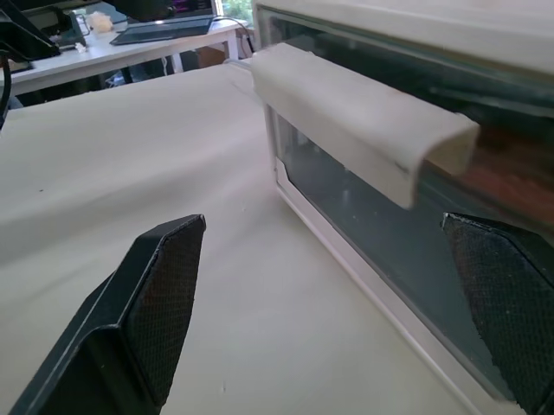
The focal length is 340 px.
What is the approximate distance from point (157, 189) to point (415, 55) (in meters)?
0.322

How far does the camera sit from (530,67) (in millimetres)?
90

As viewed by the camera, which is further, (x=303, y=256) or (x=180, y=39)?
(x=180, y=39)

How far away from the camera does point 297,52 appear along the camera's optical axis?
177 millimetres

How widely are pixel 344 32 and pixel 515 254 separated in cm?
12.9

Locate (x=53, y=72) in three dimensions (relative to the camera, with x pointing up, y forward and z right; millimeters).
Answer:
(379, 940, -614)

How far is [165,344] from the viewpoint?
71 mm

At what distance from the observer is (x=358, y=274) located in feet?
0.798

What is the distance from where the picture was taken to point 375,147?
113mm

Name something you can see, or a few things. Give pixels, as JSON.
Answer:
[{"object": "sausage tray", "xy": [512, 173]}]

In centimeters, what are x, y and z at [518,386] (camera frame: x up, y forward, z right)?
(-3.6, 6.8, 4.9)

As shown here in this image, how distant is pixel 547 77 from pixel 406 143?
1.48 inches

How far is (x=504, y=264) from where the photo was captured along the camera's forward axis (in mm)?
74

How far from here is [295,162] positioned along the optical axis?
286mm

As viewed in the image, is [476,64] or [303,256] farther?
[303,256]

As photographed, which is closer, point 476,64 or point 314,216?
point 476,64

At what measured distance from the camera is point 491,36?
9.7 cm
